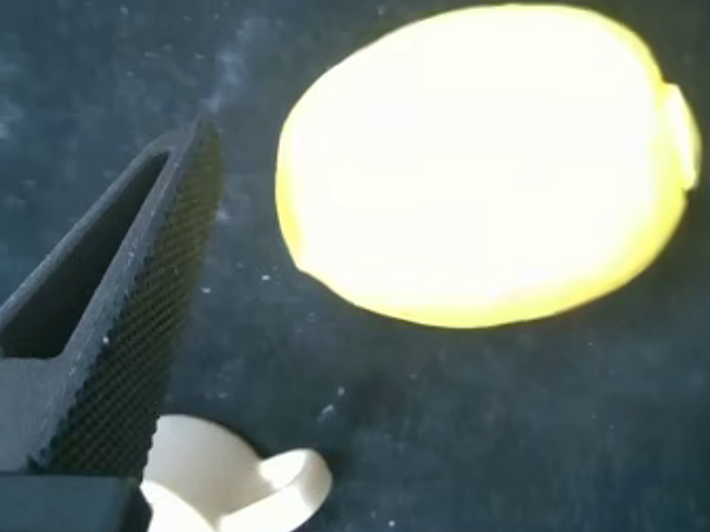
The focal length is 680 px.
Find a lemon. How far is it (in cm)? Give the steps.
Pixel: (479, 251)
Endpoints: (278, 166), (698, 166)
Size in the image = 698 - 278 = 420 px
Physical size ≈ 7.6 cm
Distance from the camera = focal length × physical size / size in the image = 680 × 7.6 / 420 = 12.3 cm
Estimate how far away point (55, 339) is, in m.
0.083
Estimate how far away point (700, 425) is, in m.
0.165
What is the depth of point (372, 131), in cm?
11.8
